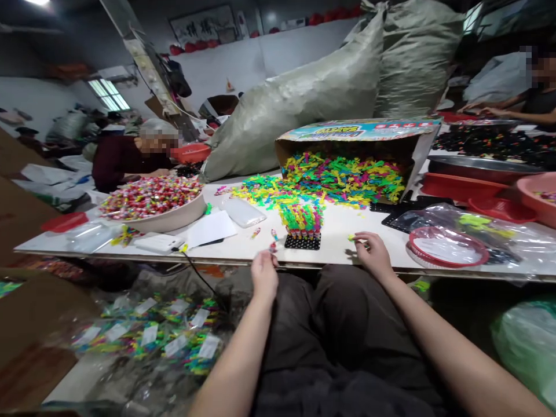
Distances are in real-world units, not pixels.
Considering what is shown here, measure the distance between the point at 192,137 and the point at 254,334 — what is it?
1.955 meters

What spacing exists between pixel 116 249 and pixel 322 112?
1093 mm

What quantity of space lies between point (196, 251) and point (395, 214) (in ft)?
2.103

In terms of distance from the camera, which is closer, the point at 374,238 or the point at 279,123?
the point at 374,238

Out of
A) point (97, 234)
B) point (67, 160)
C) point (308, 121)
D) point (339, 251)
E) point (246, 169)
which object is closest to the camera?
point (339, 251)

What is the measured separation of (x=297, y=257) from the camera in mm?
477

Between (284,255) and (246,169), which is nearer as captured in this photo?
(284,255)

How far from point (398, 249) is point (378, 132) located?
453 millimetres

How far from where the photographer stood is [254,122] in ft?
2.653

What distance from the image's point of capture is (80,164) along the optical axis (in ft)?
8.284

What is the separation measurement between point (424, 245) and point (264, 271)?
0.396 meters

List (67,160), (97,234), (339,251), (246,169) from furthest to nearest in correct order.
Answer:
(67,160), (246,169), (97,234), (339,251)

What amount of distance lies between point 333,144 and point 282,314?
31.88 inches

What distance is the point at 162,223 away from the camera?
66.8 cm

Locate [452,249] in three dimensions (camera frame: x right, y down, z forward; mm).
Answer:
(401, 124, 402)

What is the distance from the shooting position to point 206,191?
95.8 centimetres

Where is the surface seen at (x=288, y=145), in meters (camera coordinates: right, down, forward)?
(0.045, -0.347, 0.755)

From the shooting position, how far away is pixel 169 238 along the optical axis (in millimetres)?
595

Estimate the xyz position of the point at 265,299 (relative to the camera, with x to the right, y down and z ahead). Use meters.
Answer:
(-0.023, 0.223, 0.334)

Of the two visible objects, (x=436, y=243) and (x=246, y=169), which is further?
(x=246, y=169)

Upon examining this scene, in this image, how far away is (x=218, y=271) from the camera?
1071 millimetres

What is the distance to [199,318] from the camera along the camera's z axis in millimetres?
761

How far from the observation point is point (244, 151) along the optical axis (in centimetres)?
87.6
